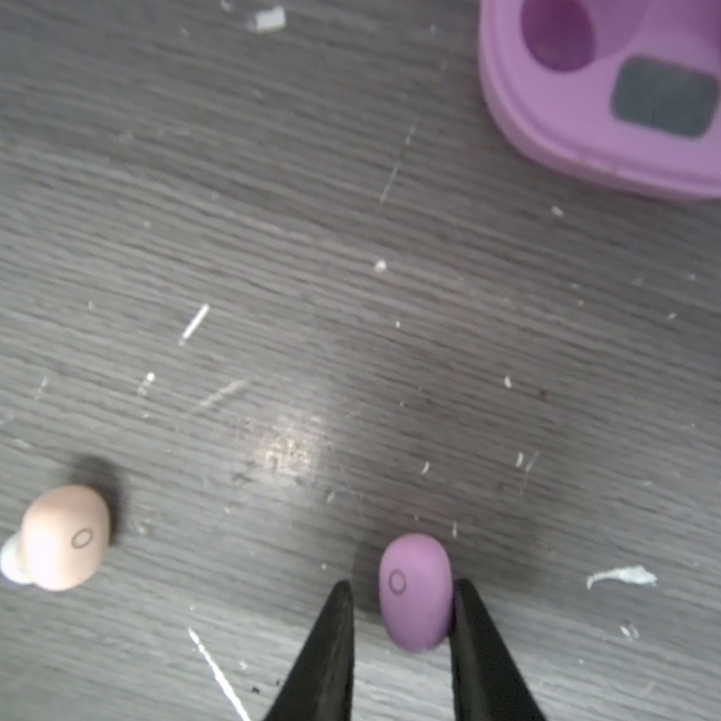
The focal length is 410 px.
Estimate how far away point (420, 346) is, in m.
0.089
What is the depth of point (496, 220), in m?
0.083
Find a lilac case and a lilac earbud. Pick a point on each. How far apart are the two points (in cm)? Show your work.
Lilac case: pixel (541, 150), depth ~ 6.7 cm
Lilac earbud: pixel (415, 592), depth ~ 8.7 cm
Gap in the image plane ~ 8.1 cm
Depth gap = 8.7 - 6.7 = 2.0 cm
Distance = sqrt(gap in the image plane**2 + depth gap**2) = sqrt(8.1**2 + 2.0**2) = 8.3 cm
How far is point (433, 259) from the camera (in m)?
0.085
